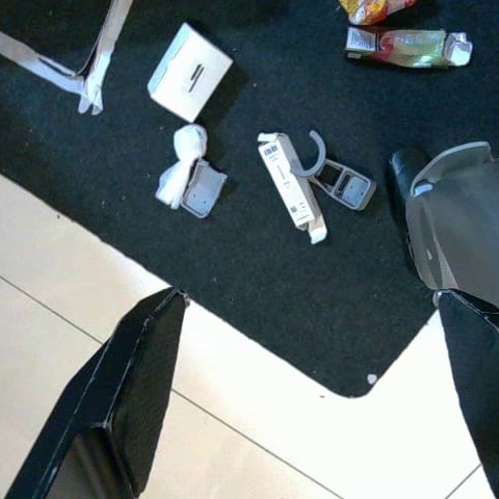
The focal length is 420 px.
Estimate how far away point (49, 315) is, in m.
0.76
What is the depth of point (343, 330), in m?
0.68
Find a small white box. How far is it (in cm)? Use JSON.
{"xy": [192, 67], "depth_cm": 54.4}
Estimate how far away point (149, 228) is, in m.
0.68
